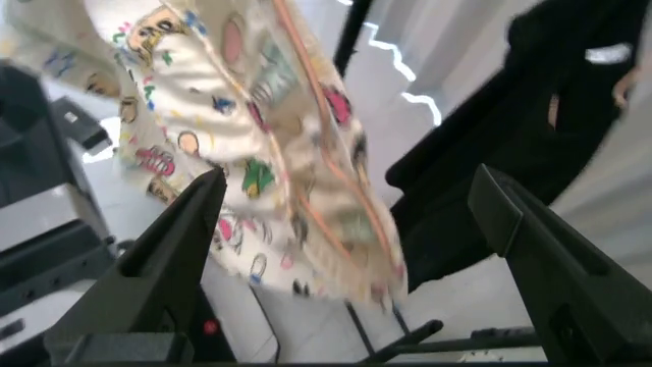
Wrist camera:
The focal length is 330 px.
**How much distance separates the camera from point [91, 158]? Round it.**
About 113 centimeters.

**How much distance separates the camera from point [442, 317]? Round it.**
About 119 centimeters.

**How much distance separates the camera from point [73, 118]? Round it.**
About 111 centimeters.

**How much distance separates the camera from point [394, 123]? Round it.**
About 150 centimeters.

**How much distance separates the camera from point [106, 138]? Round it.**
About 116 centimeters.

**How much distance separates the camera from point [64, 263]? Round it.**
About 38 centimeters.

